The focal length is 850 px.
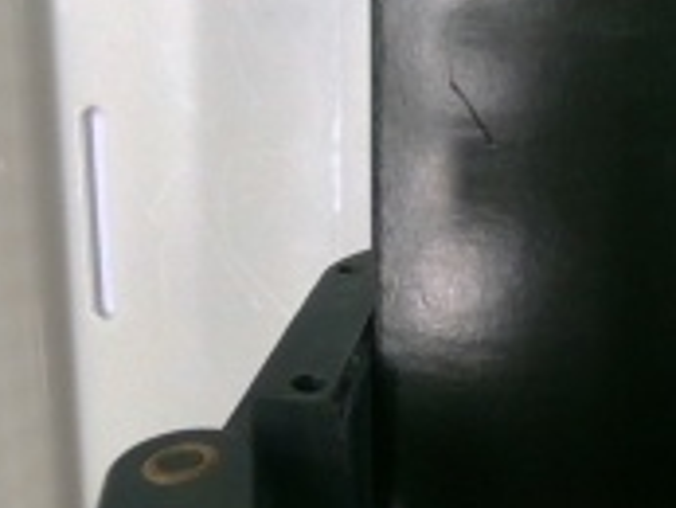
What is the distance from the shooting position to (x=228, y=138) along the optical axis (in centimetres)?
14.5

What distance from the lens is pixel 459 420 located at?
0.080 m

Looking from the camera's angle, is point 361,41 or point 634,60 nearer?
point 634,60

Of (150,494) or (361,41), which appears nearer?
(150,494)

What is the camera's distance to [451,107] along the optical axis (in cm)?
7.7

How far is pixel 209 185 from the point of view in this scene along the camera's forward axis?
0.147 m

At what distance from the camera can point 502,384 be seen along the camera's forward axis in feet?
0.258

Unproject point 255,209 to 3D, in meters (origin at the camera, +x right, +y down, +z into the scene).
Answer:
(-0.013, -0.007, 0.146)

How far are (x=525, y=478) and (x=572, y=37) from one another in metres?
0.041

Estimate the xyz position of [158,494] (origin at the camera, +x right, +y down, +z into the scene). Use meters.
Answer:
(-0.013, 0.018, 0.069)

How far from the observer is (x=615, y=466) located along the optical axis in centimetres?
7.7

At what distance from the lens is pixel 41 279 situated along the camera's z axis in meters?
0.155

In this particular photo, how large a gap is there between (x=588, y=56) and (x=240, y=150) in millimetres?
81

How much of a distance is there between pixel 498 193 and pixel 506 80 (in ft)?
0.033

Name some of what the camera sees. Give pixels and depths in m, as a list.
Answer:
- black box (654, 185): 0.073 m
- white tray (181, 87): 0.145 m

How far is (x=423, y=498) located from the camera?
0.268 ft

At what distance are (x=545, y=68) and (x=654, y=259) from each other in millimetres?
20
